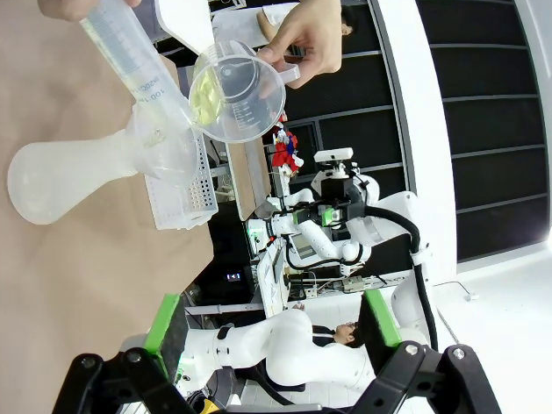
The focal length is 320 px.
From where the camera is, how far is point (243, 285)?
2803 mm

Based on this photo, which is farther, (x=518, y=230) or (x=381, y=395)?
(x=518, y=230)

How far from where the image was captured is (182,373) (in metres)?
0.74

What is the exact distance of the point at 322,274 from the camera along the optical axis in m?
4.74

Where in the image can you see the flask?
[69, 179]

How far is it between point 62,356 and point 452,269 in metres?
5.24

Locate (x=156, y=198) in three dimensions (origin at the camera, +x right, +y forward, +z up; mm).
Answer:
(-244, 617, 18)

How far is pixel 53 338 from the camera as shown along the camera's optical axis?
0.30 meters

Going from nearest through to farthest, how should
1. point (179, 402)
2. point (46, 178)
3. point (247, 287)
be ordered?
1. point (179, 402)
2. point (46, 178)
3. point (247, 287)

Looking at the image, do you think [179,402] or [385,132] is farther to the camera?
[385,132]

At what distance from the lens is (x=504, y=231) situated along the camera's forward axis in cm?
417.4

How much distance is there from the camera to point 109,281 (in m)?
0.44

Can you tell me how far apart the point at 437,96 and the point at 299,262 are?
3.13m

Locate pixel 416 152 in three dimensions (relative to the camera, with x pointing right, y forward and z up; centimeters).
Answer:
(202.5, 422.9, 79.7)

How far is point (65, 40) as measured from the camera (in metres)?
0.38

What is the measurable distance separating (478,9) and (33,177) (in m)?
5.51

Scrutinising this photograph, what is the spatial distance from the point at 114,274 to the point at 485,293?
458.1 cm

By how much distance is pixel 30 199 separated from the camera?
0.29 metres
